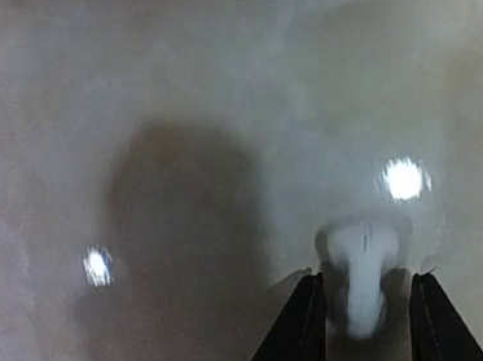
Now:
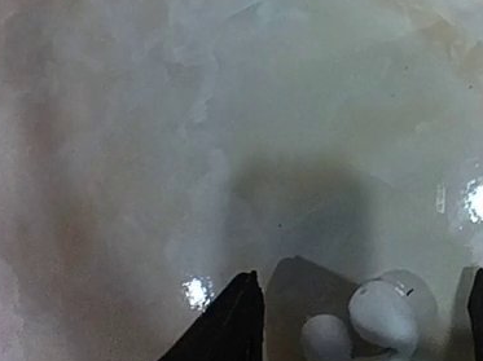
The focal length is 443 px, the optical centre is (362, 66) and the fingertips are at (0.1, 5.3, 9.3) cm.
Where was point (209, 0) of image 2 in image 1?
out of view
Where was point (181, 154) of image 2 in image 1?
[256, 83]
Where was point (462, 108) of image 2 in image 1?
out of view
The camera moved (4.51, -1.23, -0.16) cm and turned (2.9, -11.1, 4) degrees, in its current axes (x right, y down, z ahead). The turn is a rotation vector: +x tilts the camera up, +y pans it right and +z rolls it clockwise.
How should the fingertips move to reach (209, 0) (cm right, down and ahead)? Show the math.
Match in image 1: out of view, so can't triangulate
Estimated depth ≈ 13.0 cm
Right of the camera ≈ -4.7 cm
Down from the camera ≈ -2.0 cm
Offset = (right, down, depth) − fingertips = (-4.7, -2.0, 13.0) − (0.1, 5.3, 9.3) = (-4.8, -7.3, 3.7) cm
If I closed now, would that point be between the fingertips? no
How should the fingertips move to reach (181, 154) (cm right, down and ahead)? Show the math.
Match in image 1: (256, 83)
Lens distortion: significant, but it mostly cancels in the depth
Corrected for the turn = (256, 83) rotated by (-2.9, 11.1, -4) degrees = (346, 109)
Shift in x = 346 − 181 = 165 px
Pixels from centre = 346 − 362 = -16 px
Depth = (focal length × move right − pixels from centre × move ahead) / shift = (443 × 4.51 − (-16) × (-0.16)) / 165 = (1997.93 − 2.56) / 165 = 1995.37 / 165 = 12.1 cm
Right of the camera ≈ -5.3 cm
Down from the camera ≈ 2.6 cm
Offset = (right, down, depth) − fingertips = (-5.3, 2.6, 12.1) − (0.1, 5.3, 9.3) = (-5.4, -2.7, 2.8) cm
If I closed now, would that point be between the fingertips? no
